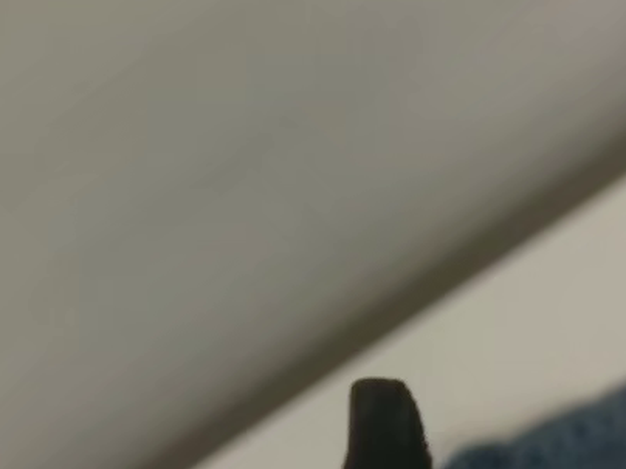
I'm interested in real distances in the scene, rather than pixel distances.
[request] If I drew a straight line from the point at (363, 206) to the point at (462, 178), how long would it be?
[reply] About 7.9 cm.
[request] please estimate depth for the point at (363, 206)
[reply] About 62.3 cm.
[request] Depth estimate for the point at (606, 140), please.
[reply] About 68.3 cm.
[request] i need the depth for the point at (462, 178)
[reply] About 65.6 cm.
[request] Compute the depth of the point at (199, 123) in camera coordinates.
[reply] About 50.5 cm.
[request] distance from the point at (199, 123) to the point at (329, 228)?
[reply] About 14.7 cm.
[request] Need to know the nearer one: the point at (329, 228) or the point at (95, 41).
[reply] The point at (95, 41).
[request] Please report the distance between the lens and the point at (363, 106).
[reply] About 55.9 cm.
